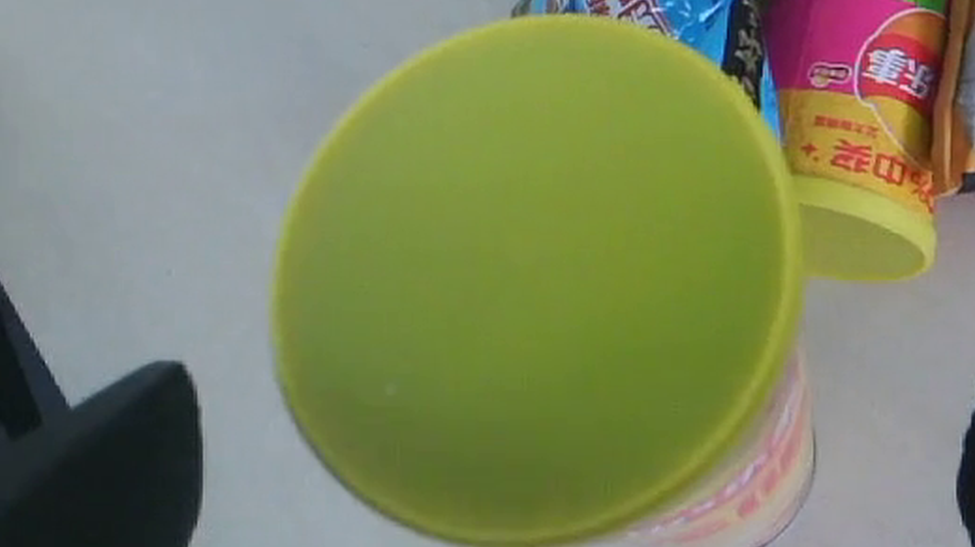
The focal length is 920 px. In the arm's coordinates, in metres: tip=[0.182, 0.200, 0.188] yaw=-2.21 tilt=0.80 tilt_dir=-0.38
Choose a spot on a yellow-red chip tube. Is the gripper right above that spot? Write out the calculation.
Yellow-red chip tube: pixel (538, 275)
Where the gripper would land: (587, 425)
Offset right in the image ≈ -0.003 m
Offset up in the image ≈ 0.015 m
Image right, in the arm's axes = (cos(yaw), sin(yaw)) = (cos(-2.21), sin(-2.21)) = (-0.597, -0.803)
Image up, in the arm's axes = (-sin(yaw), cos(yaw)) = (0.803, -0.597)
Move = offset right · image right + offset up · image up = -0.003 · (-0.597, -0.803) + 0.015 · (0.803, -0.597) = (0.014, -0.007) m
Target = tip + move = (0.182, 0.200) + (0.014, -0.007) = (0.196, 0.193) m
Length of the move = √(0.014² + (-0.007)²) = 0.016 m
Lined up (within 0.02 m)? 0.016 < 0.02, so yes
